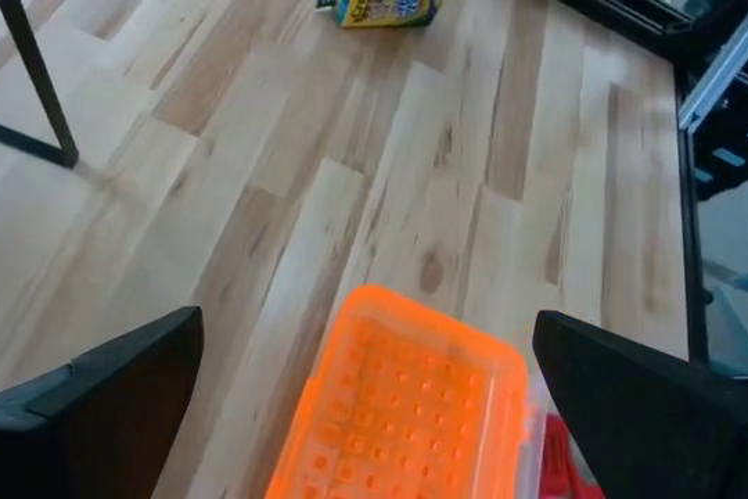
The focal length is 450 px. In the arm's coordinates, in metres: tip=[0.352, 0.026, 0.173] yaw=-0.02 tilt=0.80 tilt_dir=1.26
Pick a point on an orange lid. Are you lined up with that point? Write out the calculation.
Orange lid: pixel (407, 429)
Where the gripper would land if lowered straight down: (269, 403)
Offset right in the image ~ 0.090 m
Offset up in the image ~ -0.013 m
Image right, in the arm's axes = (cos(yaw), sin(yaw)) = (cos(-0.02), sin(-0.02)) = (1.000, -0.020)
Image up, in the arm's axes = (-sin(yaw), cos(yaw)) = (0.020, 1.000)
Move = offset right * image right + offset up * image up = 0.090 * (1.000, -0.020) + (-0.013) * (0.020, 1.000) = (0.090, -0.015) m
Goal = tip + move = (0.352, 0.026) + (0.090, -0.015) = (0.442, 0.011) m
Distance to move = sqrt(0.090**2 + (-0.015)**2) = 0.091 m
Lined up (within 0.02 m)? 0.091 >= 0.02, so no
